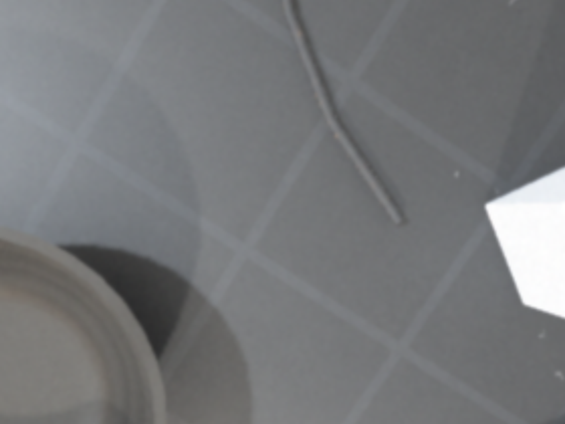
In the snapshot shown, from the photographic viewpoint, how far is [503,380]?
0.177 metres

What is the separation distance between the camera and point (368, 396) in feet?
0.573

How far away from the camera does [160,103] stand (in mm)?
171

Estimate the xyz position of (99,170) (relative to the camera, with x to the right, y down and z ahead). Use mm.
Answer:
(-51, -11, 169)

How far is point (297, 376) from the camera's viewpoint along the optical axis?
173 mm

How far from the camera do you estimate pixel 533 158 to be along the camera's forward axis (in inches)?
6.99

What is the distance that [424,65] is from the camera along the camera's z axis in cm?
17.5

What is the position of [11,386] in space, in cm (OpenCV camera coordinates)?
(-7.8, 5.0, 16.4)

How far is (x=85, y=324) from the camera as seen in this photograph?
162mm

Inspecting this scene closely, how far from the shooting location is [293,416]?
0.173 m

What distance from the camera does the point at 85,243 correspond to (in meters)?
0.169
